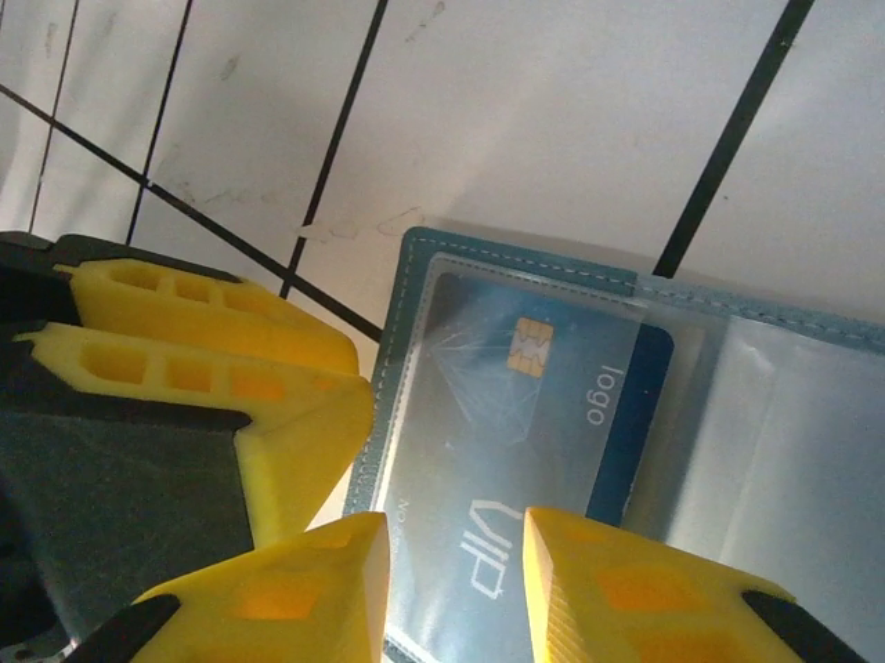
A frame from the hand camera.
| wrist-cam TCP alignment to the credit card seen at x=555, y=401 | Right: 2.0 centimetres and up: 1.3 centimetres. |
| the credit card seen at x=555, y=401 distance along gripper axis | 2.3 centimetres. |
